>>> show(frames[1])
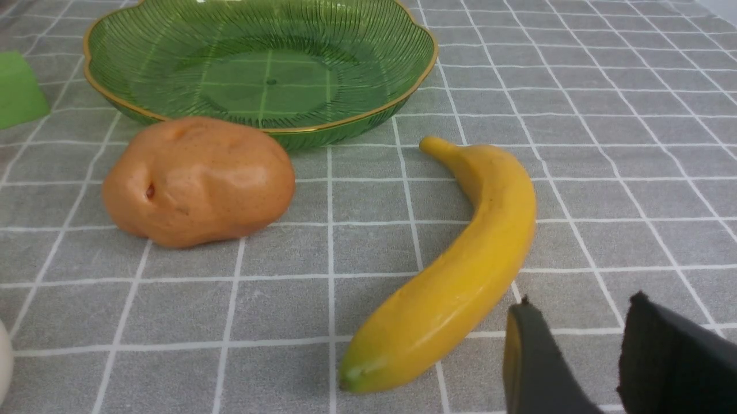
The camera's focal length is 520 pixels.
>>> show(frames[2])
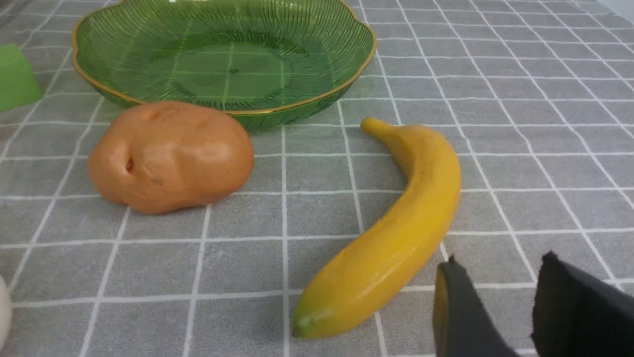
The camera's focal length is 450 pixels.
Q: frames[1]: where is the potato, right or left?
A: Left.
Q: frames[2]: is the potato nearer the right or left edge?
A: Left.
